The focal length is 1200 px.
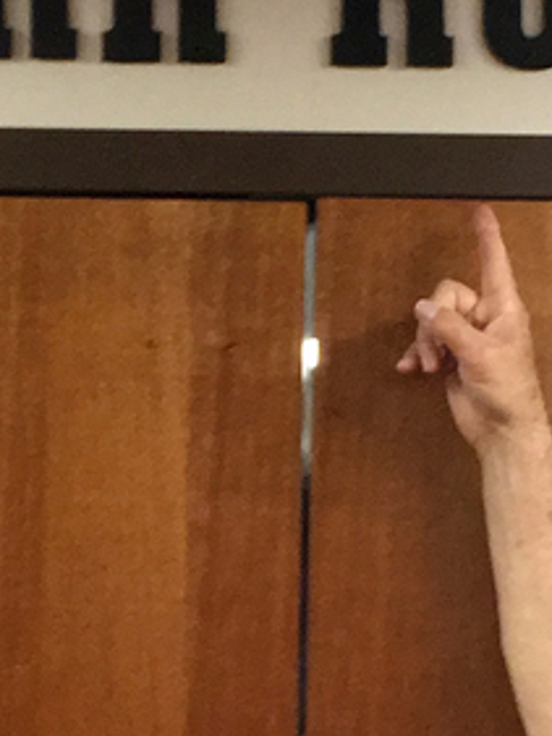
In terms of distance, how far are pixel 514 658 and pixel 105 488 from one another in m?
0.56

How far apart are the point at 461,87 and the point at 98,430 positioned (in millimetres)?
649

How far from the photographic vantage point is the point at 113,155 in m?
1.61

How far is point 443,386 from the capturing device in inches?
61.1

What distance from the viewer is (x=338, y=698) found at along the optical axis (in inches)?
59.0

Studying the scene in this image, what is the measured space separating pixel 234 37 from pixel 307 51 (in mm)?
97

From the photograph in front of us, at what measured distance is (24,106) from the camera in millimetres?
1644

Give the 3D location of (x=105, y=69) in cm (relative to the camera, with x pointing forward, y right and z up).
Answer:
(165, -22, 38)

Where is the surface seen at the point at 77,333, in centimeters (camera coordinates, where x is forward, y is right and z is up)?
(158, -25, 4)

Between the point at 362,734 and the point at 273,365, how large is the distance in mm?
488

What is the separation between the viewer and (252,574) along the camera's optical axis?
5.02 ft

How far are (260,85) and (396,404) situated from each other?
0.45 metres

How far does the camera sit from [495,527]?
4.75 feet

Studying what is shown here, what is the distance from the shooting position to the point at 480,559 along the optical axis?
1522mm

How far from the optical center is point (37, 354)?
5.19ft

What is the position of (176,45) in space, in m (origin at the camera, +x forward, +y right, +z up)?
(1.64, -0.13, 0.41)

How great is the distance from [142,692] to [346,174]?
0.71 meters

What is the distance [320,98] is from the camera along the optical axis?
1624 mm
